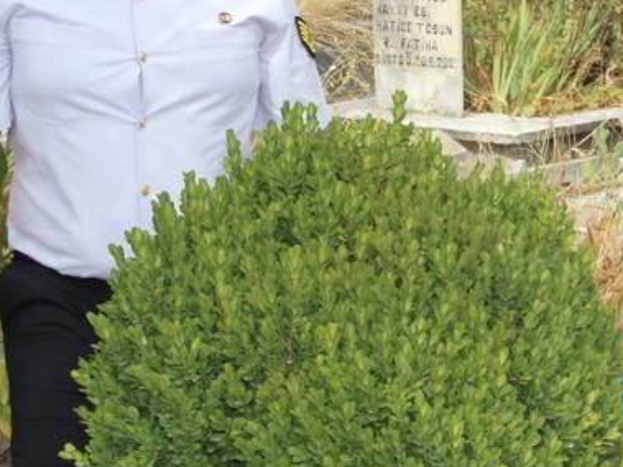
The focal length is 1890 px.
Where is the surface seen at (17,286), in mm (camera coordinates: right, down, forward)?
(-554, 101, 3649)

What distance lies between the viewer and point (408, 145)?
297cm

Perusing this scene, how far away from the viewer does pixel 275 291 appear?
270cm

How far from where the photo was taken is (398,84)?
435 inches

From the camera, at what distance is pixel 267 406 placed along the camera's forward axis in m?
2.64

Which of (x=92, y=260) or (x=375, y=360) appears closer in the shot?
(x=375, y=360)

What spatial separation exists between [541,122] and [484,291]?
7837 mm

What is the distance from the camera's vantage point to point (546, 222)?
283 centimetres

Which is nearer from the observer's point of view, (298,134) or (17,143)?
(298,134)

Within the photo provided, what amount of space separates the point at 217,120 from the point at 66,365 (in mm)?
544

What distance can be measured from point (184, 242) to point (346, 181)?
0.86 ft

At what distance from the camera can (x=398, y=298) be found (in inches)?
105

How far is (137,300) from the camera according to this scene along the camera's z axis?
9.21 ft

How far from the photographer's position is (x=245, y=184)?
2.93m

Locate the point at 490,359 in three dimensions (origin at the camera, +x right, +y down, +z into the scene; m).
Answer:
(0.24, 0.17, 2.56)

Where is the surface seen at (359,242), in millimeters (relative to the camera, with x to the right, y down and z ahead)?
(69, 13, 2741)

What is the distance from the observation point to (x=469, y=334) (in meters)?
2.61

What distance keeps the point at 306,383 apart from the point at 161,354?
252mm

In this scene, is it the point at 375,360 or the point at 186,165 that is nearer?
the point at 375,360

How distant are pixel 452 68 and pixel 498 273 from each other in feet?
26.6

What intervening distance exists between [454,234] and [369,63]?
10.4 m
